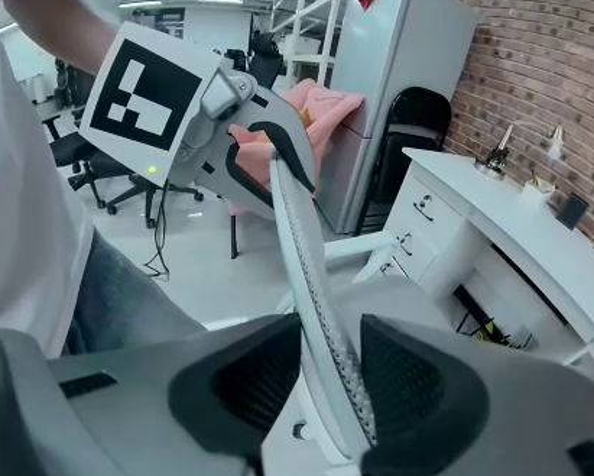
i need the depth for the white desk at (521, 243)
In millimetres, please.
369 millimetres

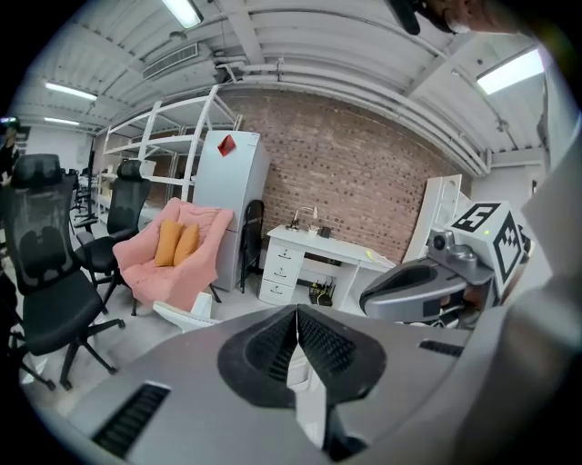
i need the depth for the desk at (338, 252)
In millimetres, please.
1118 millimetres

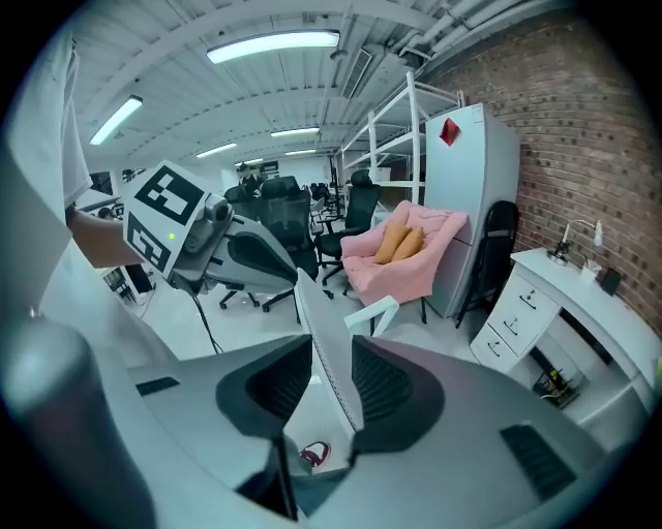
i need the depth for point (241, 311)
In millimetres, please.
1384 millimetres

